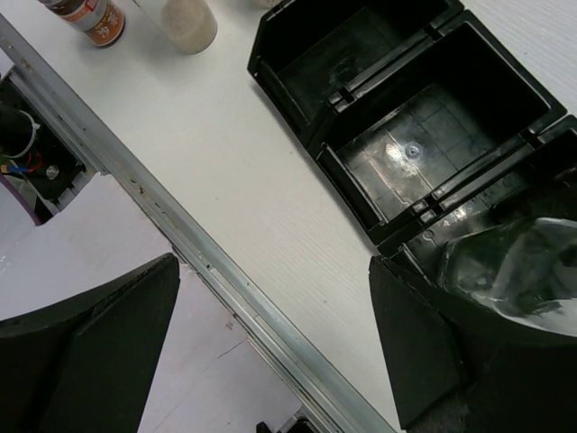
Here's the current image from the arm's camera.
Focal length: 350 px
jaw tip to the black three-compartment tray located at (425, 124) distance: 29cm
